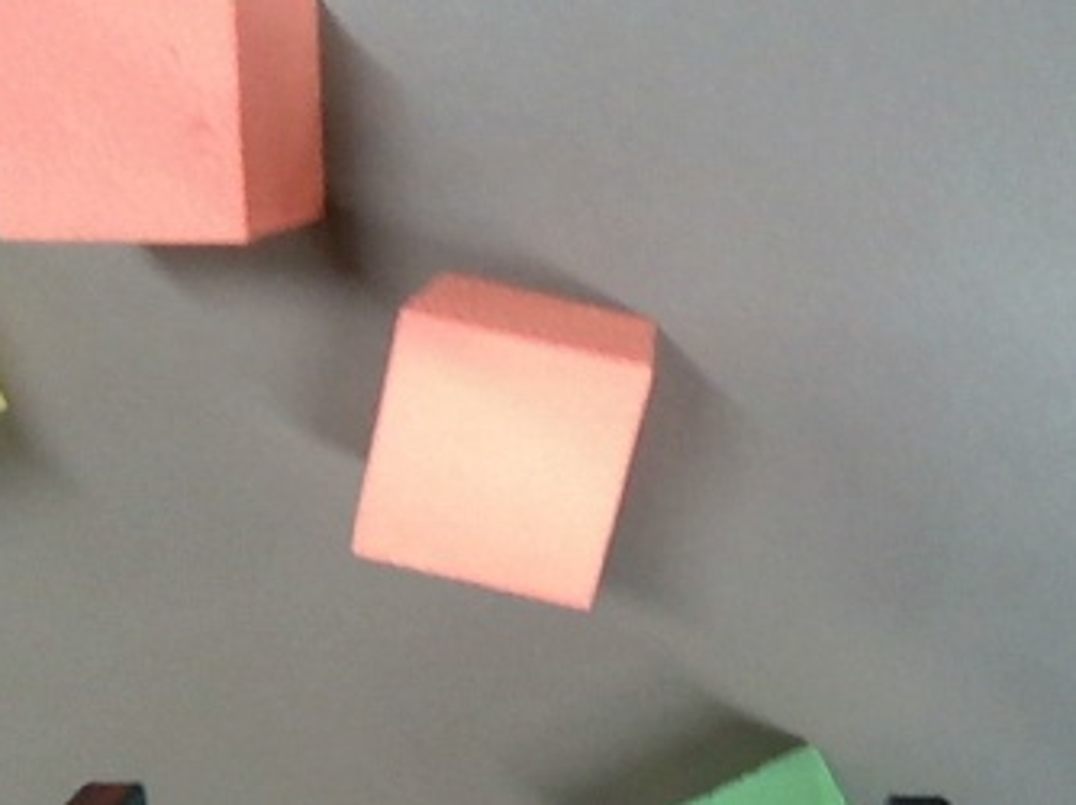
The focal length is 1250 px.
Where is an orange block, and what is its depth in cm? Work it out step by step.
Position in the image: (510, 407)
Opposite edges: (380, 409), (628, 467)
Span in the image = √((628 - 380)² + (467 - 409)²) = 255 px
True span ≈ 5.9 cm
Distance from the camera = focal length · true span / span in the image = 1250 · 5.9 / 255 = 28.9 cm
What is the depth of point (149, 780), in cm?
38.6
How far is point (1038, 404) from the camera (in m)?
0.343
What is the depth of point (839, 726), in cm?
36.9
